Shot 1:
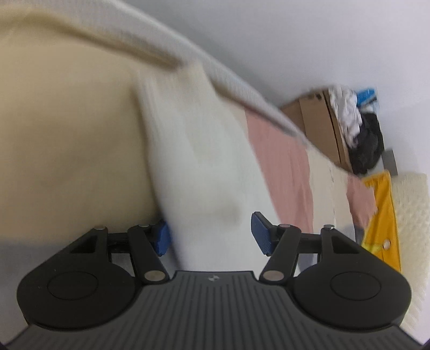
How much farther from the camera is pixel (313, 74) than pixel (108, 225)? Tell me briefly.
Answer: 68.7 cm.
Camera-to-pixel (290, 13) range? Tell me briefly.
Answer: About 52.7 cm from the camera.
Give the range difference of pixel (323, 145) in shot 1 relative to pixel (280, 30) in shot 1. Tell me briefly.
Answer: It's 23.6 cm deeper.
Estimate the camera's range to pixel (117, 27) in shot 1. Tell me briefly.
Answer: I'd estimate 14.5 cm.
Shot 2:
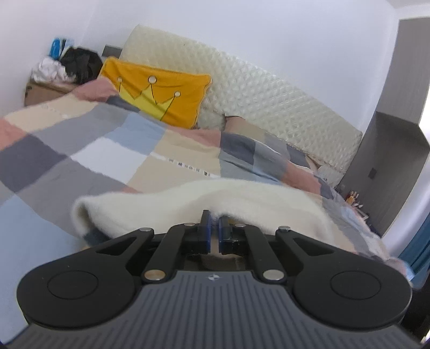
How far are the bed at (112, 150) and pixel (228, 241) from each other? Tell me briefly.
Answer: That's roughly 51.4 cm.
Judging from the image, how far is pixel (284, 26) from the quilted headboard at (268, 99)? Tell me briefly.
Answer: Roughly 56.0 cm in a straight line.
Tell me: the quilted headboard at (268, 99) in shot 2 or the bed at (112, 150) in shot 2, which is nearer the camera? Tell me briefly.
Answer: The closer one is the bed.
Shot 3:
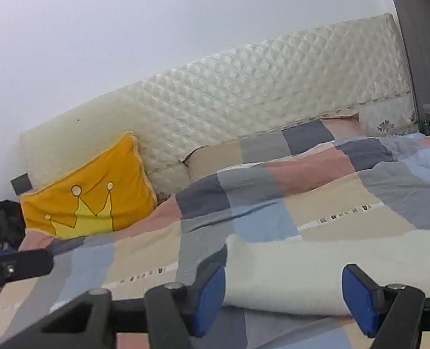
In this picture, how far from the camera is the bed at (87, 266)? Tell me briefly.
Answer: Estimated at 102.0 cm.
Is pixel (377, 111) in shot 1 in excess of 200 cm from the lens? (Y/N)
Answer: N
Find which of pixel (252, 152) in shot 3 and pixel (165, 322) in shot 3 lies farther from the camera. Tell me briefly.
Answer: Pixel (252, 152) in shot 3 is the farther one.
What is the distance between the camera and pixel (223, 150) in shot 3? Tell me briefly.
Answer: Looks like 131.5 cm.
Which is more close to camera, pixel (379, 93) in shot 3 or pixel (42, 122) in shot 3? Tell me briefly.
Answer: I'd say pixel (379, 93) in shot 3.
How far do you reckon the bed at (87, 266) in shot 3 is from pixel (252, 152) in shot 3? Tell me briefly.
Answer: My estimate is 69.7 cm.
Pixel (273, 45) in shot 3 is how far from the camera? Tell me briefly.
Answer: 129.5 cm or so.
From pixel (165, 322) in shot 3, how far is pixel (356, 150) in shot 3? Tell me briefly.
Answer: The distance is about 106.9 cm.
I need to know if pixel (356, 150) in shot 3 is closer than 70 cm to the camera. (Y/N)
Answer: N
